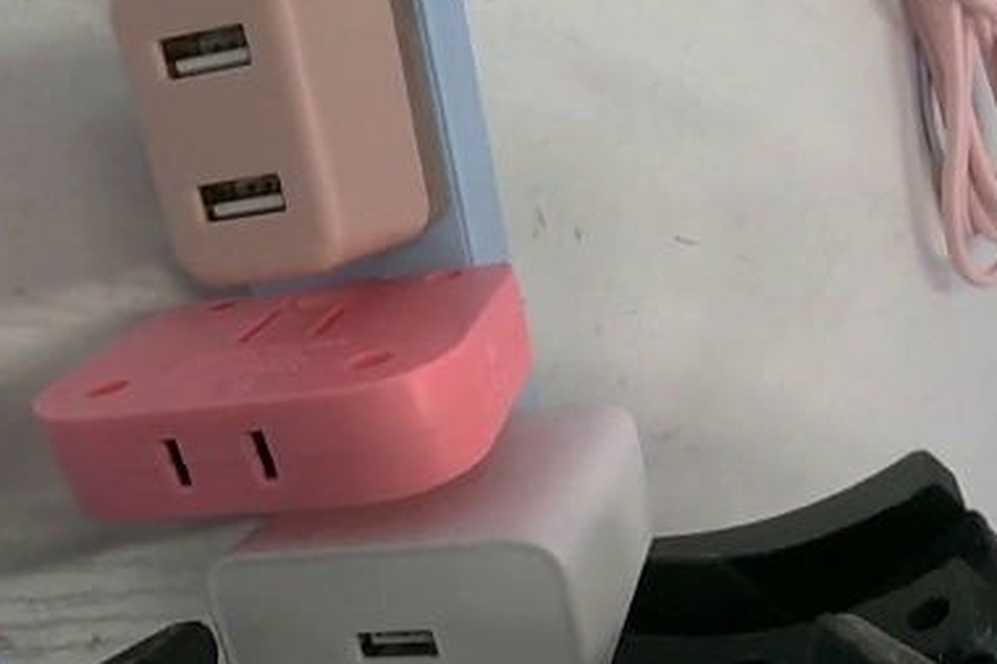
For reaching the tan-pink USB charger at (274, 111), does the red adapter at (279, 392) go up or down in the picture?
Up
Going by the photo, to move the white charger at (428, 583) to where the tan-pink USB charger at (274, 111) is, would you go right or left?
Left
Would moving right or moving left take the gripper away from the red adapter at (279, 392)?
Right
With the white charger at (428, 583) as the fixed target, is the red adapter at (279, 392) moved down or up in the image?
Down
